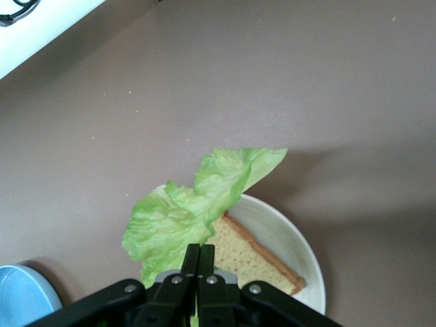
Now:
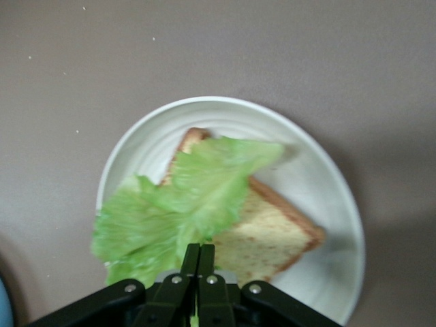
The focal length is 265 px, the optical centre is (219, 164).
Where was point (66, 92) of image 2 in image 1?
[121, 166]
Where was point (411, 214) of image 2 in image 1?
[359, 273]
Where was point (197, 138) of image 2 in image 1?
[221, 218]
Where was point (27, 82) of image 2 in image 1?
[90, 154]
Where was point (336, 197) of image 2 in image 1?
[310, 261]
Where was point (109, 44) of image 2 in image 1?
[155, 137]
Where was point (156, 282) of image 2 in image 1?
on the gripper
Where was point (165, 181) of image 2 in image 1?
hidden
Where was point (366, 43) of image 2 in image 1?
[330, 161]
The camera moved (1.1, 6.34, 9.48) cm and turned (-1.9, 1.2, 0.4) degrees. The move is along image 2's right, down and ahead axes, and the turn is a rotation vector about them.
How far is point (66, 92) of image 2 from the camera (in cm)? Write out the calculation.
Match in image 1: (121, 166)
Lens distortion: small
Corrected for the turn = (121, 166) rotated by (1.9, -1.2, -0.4) degrees = (115, 158)
Disparity in y = 158 - 92 = 66 px
Pixels from centre = 158 - 164 = -6 px
Depth = (focal length * move down - pixels from centre * move ahead) / disparity = (265 * 6.34 - (-6) * 9.48) / 66 = (1680.1 - (-56.88)) / 66 = 1736.98 / 66 = 26.3 cm
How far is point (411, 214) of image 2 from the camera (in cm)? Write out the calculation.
Match in image 1: (359, 273)
Lens distortion: small
Corrected for the turn = (359, 273) rotated by (1.9, -1.2, -0.4) degrees = (351, 261)
Disparity in x = 351 - 411 = -60 px
Pixels from centre = 351 - 219 = 132 px
Depth = (focal length * move right - pixels from centre * move ahead) / disparity = (265 * 1.1 - 132 * 9.48) / (-60) = (291.5 - 1251.36) / (-60) = -959.86 / (-60) = 16.0 cm
